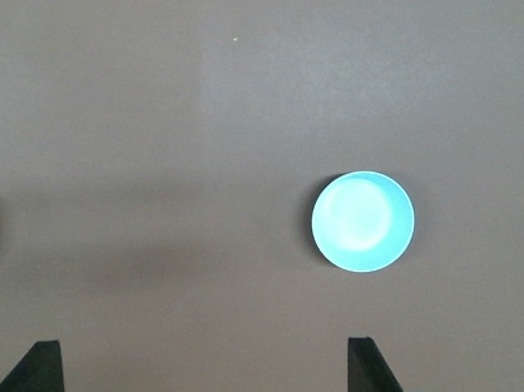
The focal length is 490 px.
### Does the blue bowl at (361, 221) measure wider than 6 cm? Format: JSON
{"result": true}

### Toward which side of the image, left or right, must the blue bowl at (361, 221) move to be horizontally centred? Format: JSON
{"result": "left"}

